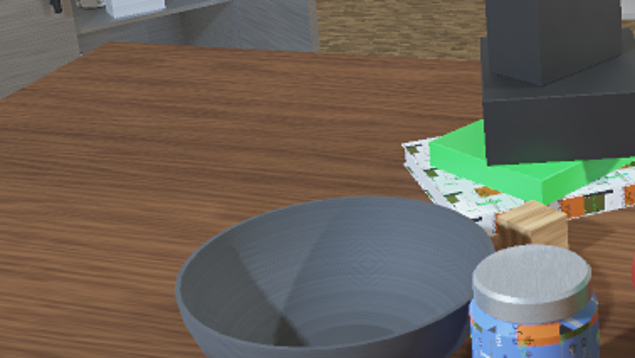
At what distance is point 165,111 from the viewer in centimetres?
120.4

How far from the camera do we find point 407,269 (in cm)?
81.3

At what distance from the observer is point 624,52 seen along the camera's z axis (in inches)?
37.53

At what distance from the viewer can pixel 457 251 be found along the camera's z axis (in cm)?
78.7

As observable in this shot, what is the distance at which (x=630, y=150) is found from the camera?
0.896 meters

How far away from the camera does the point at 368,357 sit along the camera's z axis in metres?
0.666

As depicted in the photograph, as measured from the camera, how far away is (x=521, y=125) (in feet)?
2.942

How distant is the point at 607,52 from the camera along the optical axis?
93.9 centimetres
